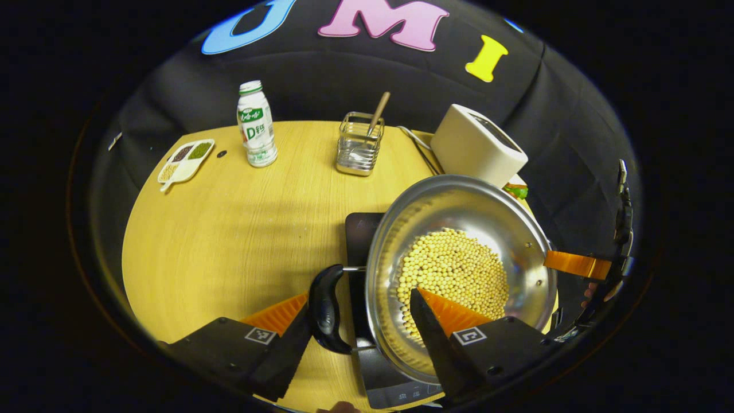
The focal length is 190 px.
### Tell me which of the yellow soybeans at pixel (452, 269) and the spot at (506, 151) sits nearer to the lens.
yellow soybeans at pixel (452, 269)

### Is it more than 5 centimeters from the camera to the spot at (317, 320)?
yes

### Please report the distance between the lens and the shiny steel pot at pixel (487, 213). Use cm.
22.5

